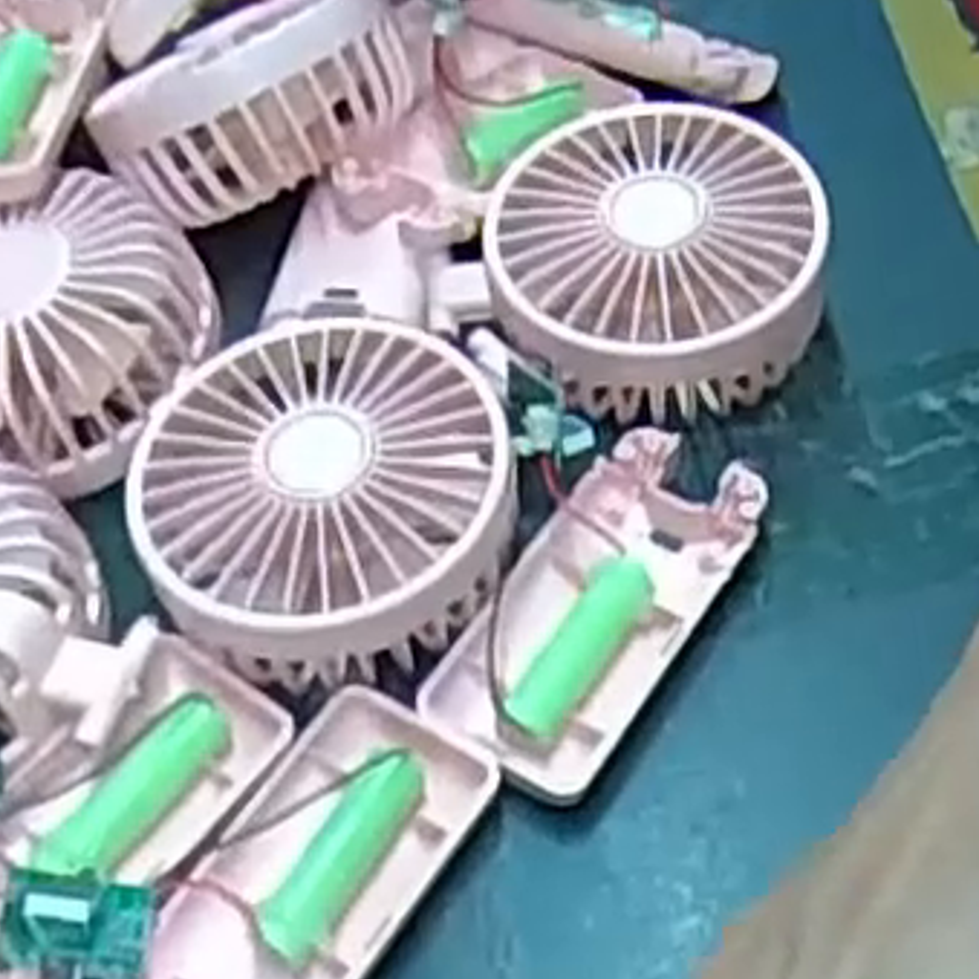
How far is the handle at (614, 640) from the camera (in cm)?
43.4
